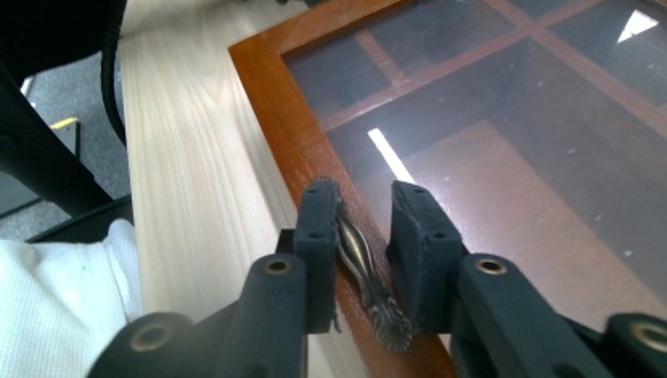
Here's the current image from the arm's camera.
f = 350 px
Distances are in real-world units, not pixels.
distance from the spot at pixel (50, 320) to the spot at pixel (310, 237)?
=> approx. 25.7 cm
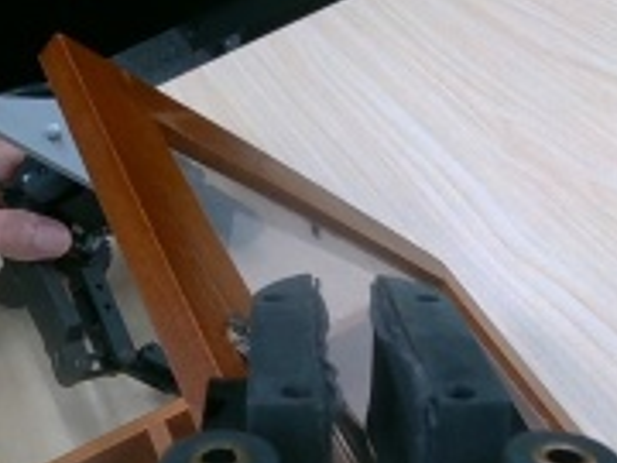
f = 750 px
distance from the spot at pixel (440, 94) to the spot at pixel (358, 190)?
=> approx. 9.4 cm
